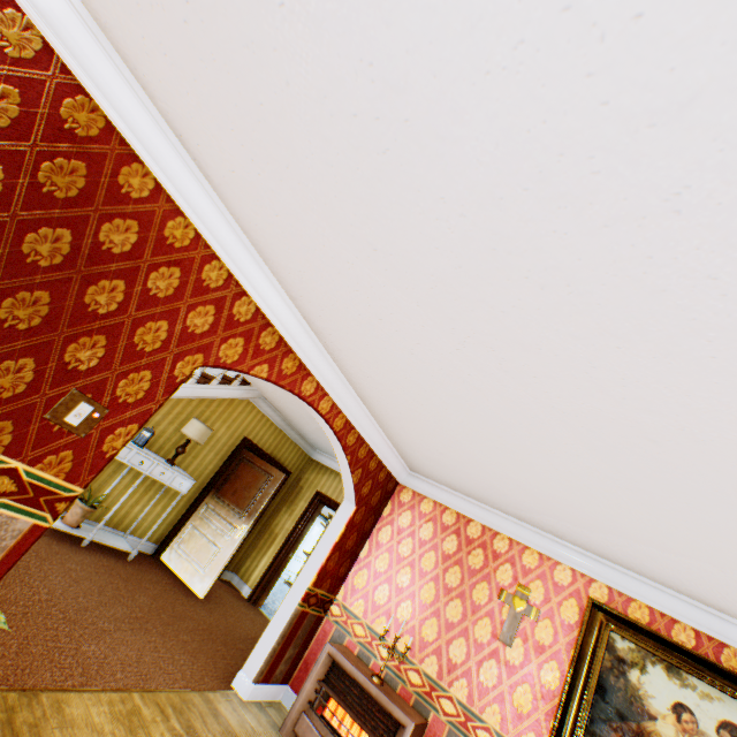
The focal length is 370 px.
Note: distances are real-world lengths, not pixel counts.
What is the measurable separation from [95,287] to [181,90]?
3.92 ft

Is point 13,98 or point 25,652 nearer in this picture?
point 13,98

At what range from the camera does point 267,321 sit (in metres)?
3.18

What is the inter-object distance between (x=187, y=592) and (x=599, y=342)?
6.64 meters

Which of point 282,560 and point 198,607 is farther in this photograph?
point 282,560

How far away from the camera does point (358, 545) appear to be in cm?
514

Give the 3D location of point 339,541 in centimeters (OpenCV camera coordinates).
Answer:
(-38, 223, 475)

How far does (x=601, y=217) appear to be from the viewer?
1295 millimetres

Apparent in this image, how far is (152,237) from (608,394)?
2876 mm

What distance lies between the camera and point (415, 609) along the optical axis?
4.54 meters

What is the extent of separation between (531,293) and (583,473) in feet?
5.93

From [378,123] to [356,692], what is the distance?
5.02 meters

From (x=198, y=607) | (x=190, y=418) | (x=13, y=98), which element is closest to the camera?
(x=13, y=98)

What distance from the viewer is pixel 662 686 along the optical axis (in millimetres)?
3387

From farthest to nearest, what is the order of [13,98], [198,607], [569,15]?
[198,607] > [13,98] > [569,15]

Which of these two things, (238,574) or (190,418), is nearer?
(190,418)

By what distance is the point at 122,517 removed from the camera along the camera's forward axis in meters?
5.77

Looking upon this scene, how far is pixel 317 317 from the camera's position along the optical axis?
3148 millimetres

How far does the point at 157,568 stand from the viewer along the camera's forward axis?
586 cm

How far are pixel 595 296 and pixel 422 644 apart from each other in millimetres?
4470

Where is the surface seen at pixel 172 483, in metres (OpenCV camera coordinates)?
(-3.04, 1.77, 5.70)

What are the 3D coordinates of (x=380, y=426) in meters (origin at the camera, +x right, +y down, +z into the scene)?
(0.15, 0.73, 4.64)

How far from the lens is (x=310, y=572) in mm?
4574
